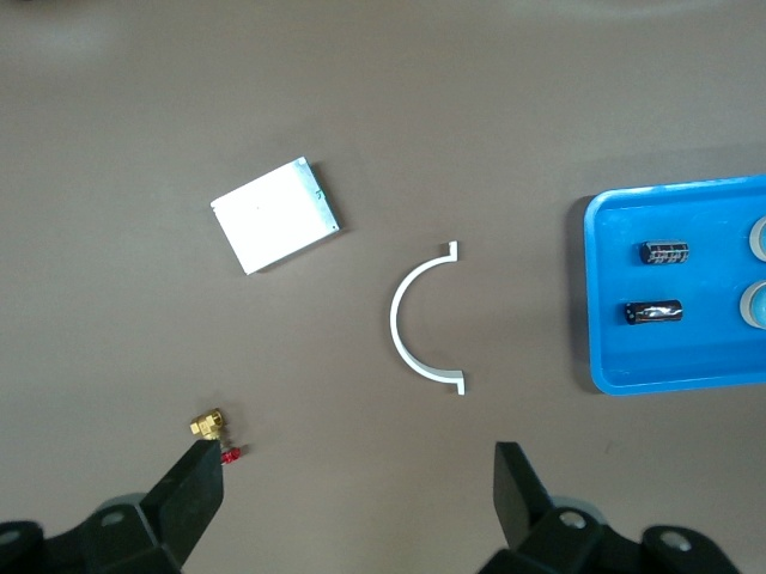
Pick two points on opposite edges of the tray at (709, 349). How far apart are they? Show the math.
True span ~ 26.0 cm
Edge pixels: (673, 184), (683, 389)
Span in pixels = sqrt((683 - 673)**2 + (389 - 184)**2) = 205 px
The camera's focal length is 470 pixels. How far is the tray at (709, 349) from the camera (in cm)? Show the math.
Distance = focal length * true span / span in pixels = 470 * 26.0 / 205 = 59.6 cm
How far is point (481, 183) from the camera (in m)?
0.599
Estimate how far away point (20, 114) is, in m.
0.595
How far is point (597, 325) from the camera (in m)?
0.586
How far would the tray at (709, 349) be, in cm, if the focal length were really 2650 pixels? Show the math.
Distance = focal length * true span / span in pixels = 2650 * 26.0 / 205 = 336.1 cm
